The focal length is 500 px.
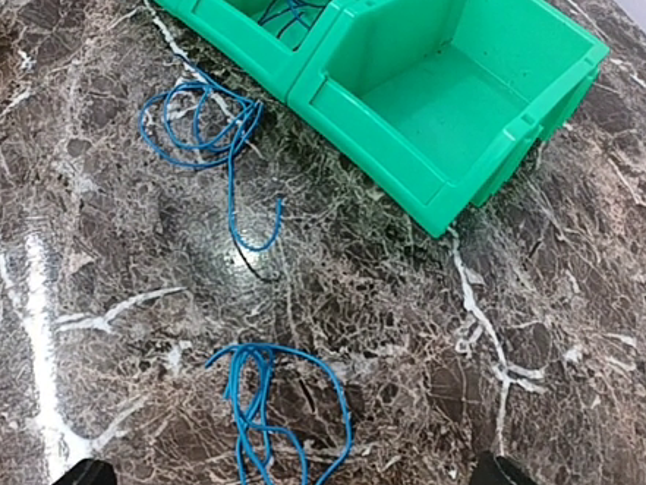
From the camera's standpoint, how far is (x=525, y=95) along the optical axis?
1.153 feet

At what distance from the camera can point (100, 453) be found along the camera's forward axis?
206 mm

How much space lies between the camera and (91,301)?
0.24 meters

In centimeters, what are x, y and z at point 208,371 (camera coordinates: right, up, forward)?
(-5.5, -6.3, 23.4)

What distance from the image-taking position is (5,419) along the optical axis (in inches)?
8.08

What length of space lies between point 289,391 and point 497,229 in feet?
0.52

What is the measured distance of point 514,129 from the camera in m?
0.23

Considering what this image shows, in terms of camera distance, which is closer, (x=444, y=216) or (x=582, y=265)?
(x=444, y=216)

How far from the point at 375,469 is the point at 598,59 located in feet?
0.90

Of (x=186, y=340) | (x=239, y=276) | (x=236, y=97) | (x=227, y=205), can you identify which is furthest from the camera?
(x=236, y=97)

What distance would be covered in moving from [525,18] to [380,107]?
0.13m

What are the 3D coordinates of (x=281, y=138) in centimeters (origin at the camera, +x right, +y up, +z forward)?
(-2.6, 6.5, 31.1)

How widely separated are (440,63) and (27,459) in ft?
1.22

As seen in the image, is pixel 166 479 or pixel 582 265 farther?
pixel 582 265

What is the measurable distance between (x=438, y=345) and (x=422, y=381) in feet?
0.07

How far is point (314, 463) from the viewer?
0.22 metres

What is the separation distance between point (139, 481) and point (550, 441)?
205mm

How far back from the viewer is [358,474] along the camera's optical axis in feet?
0.71

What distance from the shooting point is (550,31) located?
0.30 meters

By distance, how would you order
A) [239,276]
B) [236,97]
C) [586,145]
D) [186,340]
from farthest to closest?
[586,145]
[236,97]
[239,276]
[186,340]

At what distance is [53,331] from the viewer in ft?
0.76

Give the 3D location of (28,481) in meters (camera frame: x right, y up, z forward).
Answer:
(-0.139, -0.115, 0.192)

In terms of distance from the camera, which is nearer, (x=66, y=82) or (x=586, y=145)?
(x=66, y=82)
